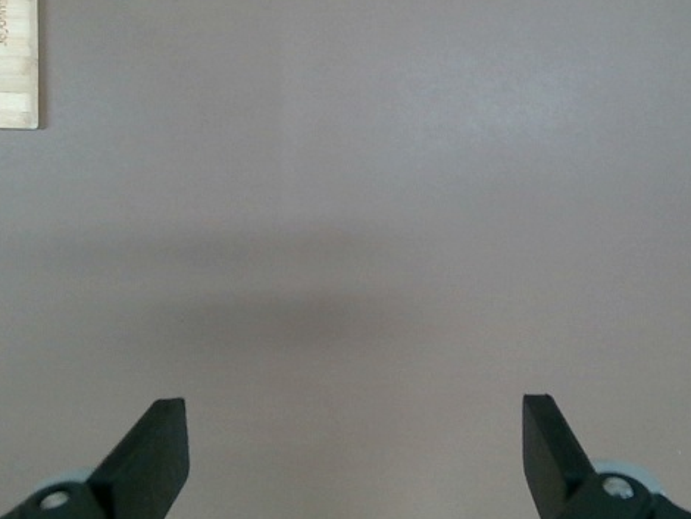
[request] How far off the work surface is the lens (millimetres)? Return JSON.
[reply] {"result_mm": 601}
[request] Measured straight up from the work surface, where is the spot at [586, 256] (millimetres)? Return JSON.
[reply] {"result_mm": 0}
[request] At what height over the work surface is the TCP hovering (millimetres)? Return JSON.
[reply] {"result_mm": 442}
